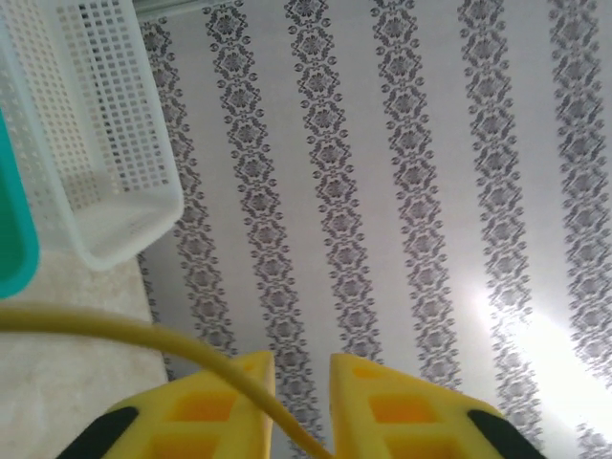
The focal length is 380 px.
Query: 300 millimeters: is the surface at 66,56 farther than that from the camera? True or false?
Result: true
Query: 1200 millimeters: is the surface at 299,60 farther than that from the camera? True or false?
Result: false
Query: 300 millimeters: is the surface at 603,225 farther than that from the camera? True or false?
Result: true
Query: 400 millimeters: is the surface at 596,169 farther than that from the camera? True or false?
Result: true
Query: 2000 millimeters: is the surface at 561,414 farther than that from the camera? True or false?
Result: false
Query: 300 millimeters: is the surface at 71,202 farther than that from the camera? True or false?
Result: true
